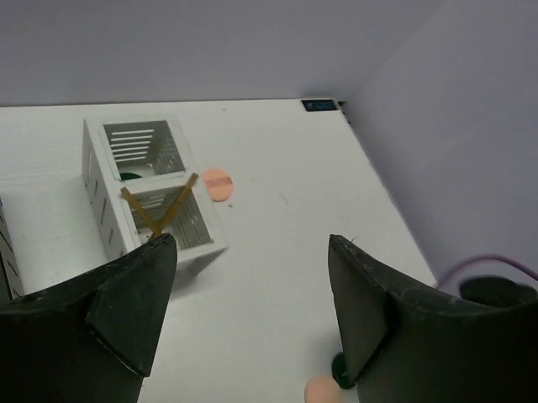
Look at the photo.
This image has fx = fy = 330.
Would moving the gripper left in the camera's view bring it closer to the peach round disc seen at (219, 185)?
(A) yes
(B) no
(A)
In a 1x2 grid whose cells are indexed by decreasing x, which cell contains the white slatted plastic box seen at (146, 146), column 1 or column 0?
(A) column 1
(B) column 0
(A)
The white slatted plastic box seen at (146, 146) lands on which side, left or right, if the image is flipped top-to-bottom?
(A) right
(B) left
(B)
